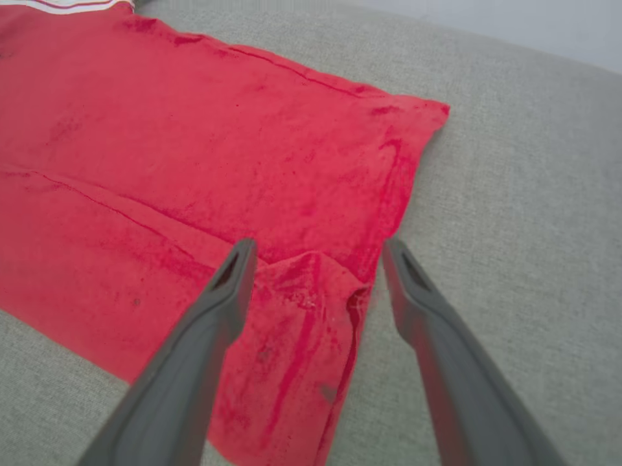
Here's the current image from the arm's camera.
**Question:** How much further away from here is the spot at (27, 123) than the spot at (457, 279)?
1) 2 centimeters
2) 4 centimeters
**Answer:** 2

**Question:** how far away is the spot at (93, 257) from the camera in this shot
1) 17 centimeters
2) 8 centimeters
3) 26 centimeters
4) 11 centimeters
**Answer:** 1

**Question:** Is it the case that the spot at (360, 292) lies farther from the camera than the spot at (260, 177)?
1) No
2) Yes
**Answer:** 1

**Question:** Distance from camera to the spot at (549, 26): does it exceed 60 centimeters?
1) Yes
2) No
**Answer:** 2

